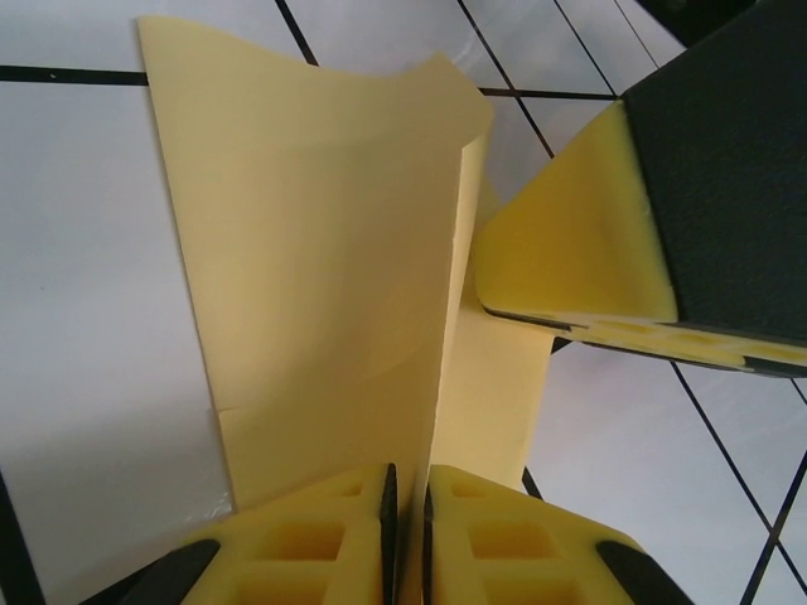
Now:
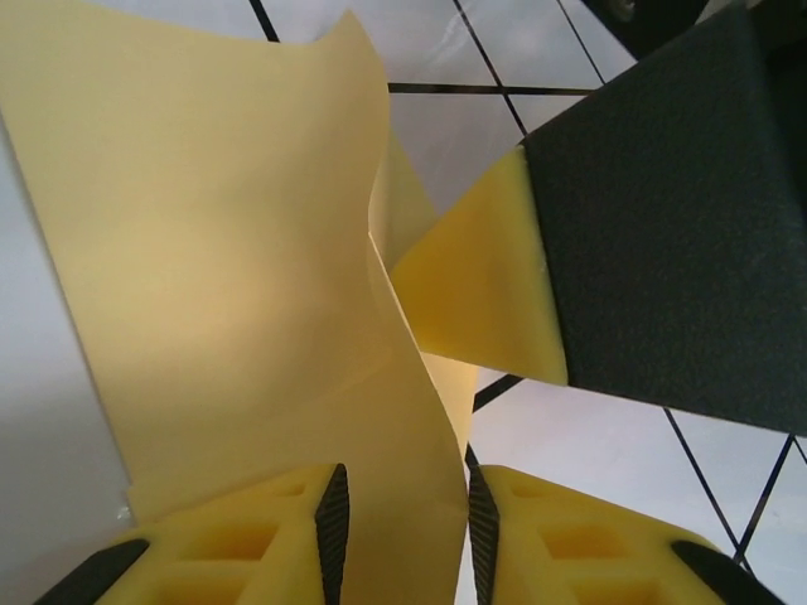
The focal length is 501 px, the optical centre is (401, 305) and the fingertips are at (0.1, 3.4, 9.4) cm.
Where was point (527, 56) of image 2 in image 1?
[541, 67]
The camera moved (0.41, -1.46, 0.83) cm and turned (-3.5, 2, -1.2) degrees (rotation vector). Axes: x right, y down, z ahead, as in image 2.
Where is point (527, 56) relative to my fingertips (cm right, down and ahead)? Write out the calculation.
Match in image 1: (541, 67)
Lens distortion: small
Without the rotation = (541, 67) rotated by (3.5, -2, 1.2) degrees = (532, 34)
Disparity in y = 34 - 56 = -22 px
Pixels from centre = 34 - 305 = -271 px
Depth = (focal length * move down - pixels from centre * move ahead) / disparity = (501 * (-1.46) - (-271) * 0.83) / (-22) = (-731.46 - (-224.93)) / (-22) = -506.53 / (-22) = 23.0 cm
Right of the camera ~ 5.9 cm
Down from the camera ~ -11.6 cm
Offset = (right, down, depth) - fingertips = (5.9, -11.6, 23.0) - (0.1, 3.4, 9.4) = (5.8, -15.0, 13.6) cm
Would the fingertips close on that exact spot? no
